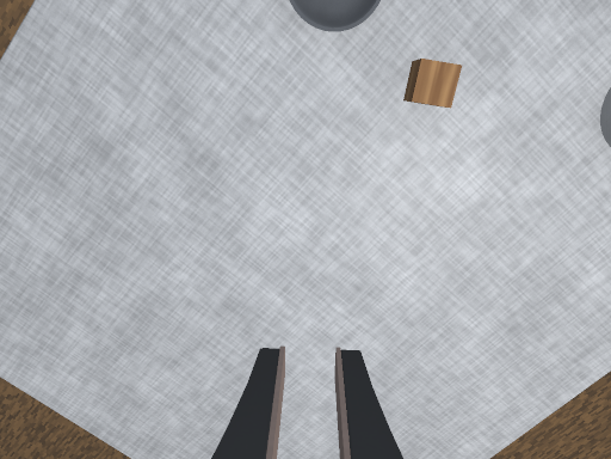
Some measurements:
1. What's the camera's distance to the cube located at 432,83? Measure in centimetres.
33.3 cm.
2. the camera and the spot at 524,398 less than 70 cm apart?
yes
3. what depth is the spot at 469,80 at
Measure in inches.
14.3 in.
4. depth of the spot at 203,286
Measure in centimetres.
It's roughly 43.4 cm from the lens.
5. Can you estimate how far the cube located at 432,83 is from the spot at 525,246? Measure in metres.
Looks like 0.199 m.
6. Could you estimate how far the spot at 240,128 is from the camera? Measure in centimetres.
Looks like 38.1 cm.
